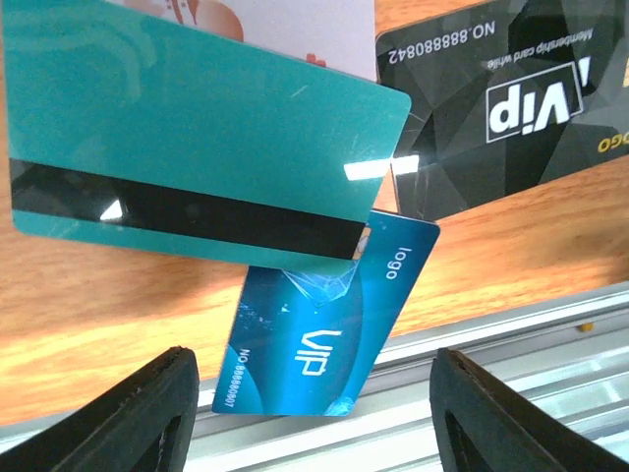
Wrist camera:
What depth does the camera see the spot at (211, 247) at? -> about 10.2 centimeters
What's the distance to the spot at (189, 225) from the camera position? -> about 9.8 centimeters
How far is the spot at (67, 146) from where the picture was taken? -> about 8.3 centimeters
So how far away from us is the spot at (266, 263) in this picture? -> about 10.8 centimeters
